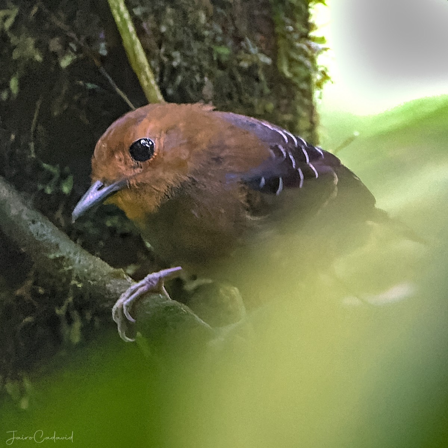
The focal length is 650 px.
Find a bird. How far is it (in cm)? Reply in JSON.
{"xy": [222, 192], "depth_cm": 20.2}
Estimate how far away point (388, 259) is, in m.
0.20
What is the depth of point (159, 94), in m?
0.21
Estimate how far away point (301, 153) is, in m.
0.21
